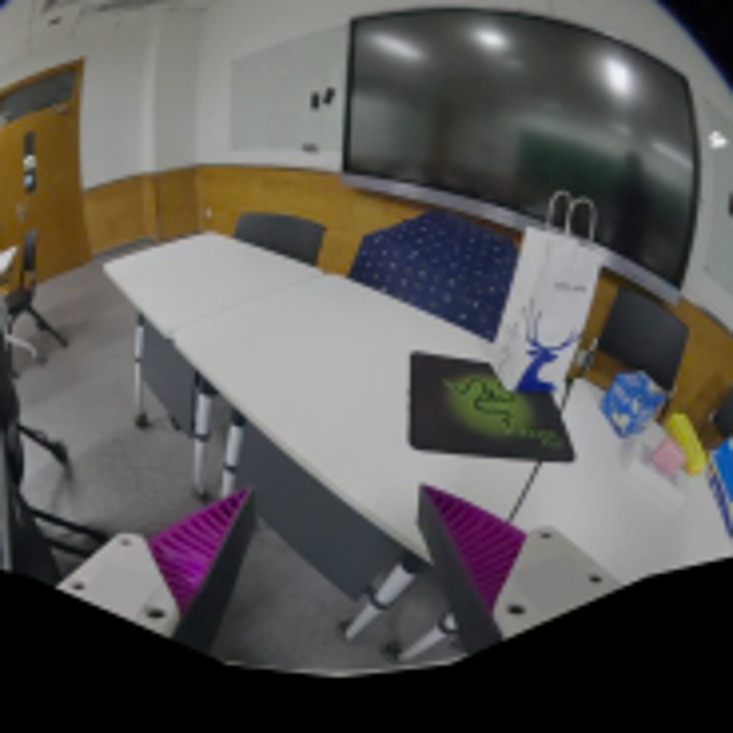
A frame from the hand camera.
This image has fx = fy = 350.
Input: How much more distant than the white tabletop located at (292,356) is the spot at pixel (555,137), in centimeters? Round it.
Output: ~41 cm
Input: i need the depth for the spot at pixel (476,268)
I need it in centimeters. Round it.
Output: ~123 cm
Input: The spot at pixel (217,153) is less than 120 cm from camera, true? Yes or no?
Output: no
Input: How much farther from the viewer is the spot at pixel (436,599) than the spot at pixel (276,380), in centimeters? Round it.
Output: ~42 cm
